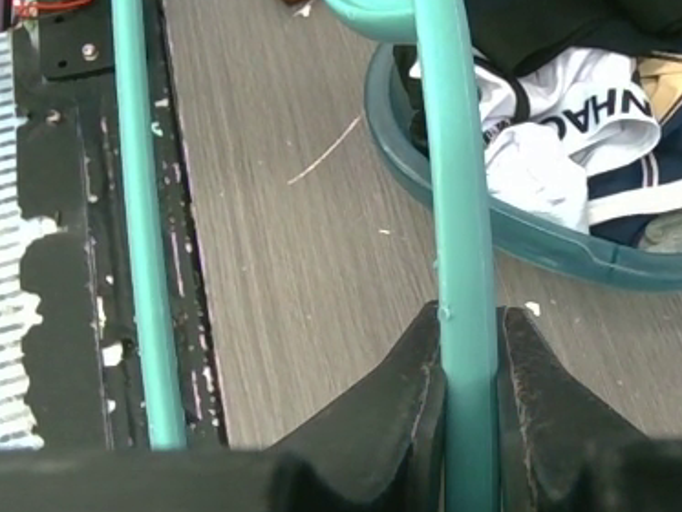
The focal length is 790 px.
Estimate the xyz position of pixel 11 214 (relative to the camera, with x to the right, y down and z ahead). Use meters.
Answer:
(-0.204, -0.027, 0.546)

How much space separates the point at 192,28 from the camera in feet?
1.96

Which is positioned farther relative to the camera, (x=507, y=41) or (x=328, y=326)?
(x=328, y=326)

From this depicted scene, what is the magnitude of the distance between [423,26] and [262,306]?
1.316 feet

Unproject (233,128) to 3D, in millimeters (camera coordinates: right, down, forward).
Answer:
(-70, -87, 556)

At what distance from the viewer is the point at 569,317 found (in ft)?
1.54

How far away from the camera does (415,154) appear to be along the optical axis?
1.415 feet

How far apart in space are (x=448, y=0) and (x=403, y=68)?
35.7 centimetres

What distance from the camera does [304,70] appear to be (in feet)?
1.87

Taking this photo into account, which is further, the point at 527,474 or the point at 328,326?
the point at 328,326

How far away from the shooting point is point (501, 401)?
0.10 m

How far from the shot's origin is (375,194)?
1.712 ft

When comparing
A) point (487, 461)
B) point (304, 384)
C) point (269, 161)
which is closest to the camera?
point (487, 461)

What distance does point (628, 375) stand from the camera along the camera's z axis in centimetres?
45.1

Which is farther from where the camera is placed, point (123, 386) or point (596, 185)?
point (123, 386)

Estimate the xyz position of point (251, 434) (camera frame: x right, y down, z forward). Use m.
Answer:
(-0.048, 0.101, 0.471)

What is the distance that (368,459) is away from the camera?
79 mm

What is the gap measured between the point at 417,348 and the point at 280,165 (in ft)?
1.41

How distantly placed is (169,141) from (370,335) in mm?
196

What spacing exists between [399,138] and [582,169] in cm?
10.5

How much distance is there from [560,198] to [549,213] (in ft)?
0.03

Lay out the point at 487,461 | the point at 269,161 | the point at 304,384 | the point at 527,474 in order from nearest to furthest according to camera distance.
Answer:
the point at 527,474, the point at 487,461, the point at 304,384, the point at 269,161

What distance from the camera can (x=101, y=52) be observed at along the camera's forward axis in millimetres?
581
